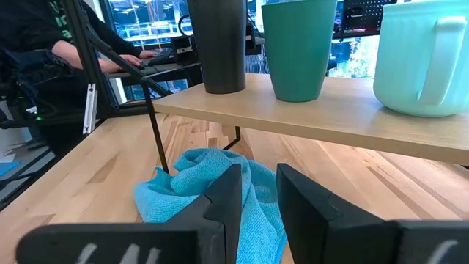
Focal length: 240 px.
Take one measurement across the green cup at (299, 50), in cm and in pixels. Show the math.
Physical size ≈ 6.8 cm
Edge pixels: (266, 50), (330, 50)
Size in the image = 330 − 266 = 64 px
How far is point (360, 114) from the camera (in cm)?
22.9
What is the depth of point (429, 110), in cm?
19.7
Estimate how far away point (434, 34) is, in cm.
17.0
